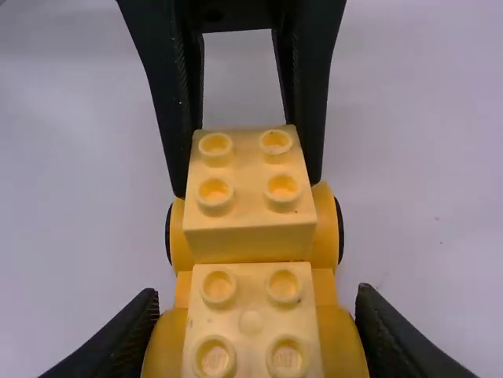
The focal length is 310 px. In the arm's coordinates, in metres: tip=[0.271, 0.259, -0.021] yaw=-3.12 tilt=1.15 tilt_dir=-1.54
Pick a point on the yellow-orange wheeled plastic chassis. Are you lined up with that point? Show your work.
Yellow-orange wheeled plastic chassis: at (326, 228)
Where the gripper would land if lowered straight down: (255, 306)
Error right in the image ≈ 0.022 m
Error up in the image ≈ 0.020 m
Image right, in the arm's axes = (cos(yaw), sin(yaw)) = (cos(-3.12), sin(-3.12)) = (-1.000, -0.022)
Image up, in the arm's axes = (-sin(yaw), cos(yaw)) = (0.022, -1.000)
Move = error right × image right + error up × image up = 0.022 × (-1.000, -0.022) + 0.020 × (0.022, -1.000) = (-0.022, -0.020) m
Target = tip + move = (0.271, 0.259) + (-0.022, -0.020) = (0.249, 0.239) m
Length of the move = √((-0.022)² + (-0.020)²) = 0.030 m
Lined up (within 0.02 m)? 0.030 ≥ 0.02, so no
